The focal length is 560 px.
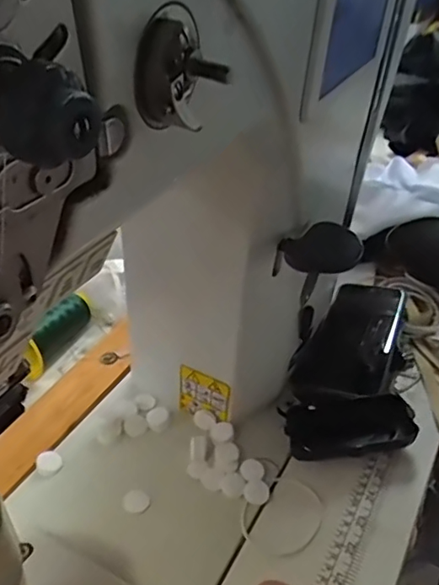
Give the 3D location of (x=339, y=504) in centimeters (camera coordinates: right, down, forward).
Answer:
(9.8, 17.2, 44.4)

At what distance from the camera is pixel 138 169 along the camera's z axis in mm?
203

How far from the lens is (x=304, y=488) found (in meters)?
0.456

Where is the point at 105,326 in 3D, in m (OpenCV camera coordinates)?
(-0.132, 0.040, 0.656)

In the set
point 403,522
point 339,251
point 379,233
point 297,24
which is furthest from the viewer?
point 379,233

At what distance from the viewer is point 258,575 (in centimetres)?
39.9

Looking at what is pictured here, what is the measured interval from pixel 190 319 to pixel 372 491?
8.08 inches

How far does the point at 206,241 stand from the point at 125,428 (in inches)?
8.00

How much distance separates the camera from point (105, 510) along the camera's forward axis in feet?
1.433

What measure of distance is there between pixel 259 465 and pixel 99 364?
19.8 centimetres

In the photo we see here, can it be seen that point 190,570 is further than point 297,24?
Yes

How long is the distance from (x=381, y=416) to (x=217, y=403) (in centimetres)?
15.0

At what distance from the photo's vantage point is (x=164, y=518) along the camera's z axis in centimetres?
43.4

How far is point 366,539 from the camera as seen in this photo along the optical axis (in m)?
0.419

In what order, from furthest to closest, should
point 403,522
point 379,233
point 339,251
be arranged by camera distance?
1. point 379,233
2. point 403,522
3. point 339,251

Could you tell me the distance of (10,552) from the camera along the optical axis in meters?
0.274

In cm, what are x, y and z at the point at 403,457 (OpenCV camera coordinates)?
(15.8, 14.1, 47.0)

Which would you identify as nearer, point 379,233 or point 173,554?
point 173,554

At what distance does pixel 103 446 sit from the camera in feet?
1.576

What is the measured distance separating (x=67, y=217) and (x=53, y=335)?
1.489 feet

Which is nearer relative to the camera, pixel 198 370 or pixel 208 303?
pixel 208 303

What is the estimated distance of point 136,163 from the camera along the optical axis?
0.202 meters

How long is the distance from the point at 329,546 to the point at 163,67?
0.367m
